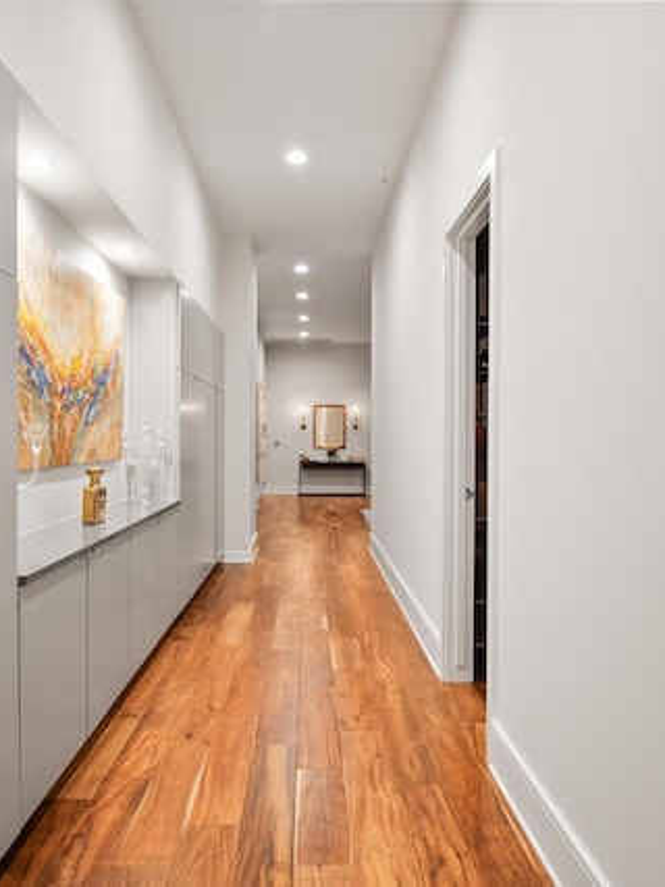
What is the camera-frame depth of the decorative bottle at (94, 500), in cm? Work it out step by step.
Opposite edges: (95, 466), (93, 525)
True size across the view ≈ 25.5 cm
Size in the image = sqrt((95 - 93)^2 + (525 - 466)^2) = 59 px
Focal length ≈ 590 px
Distance = focal length * true size / size in the image = 590 * 25.5 / 59 = 255.0 cm
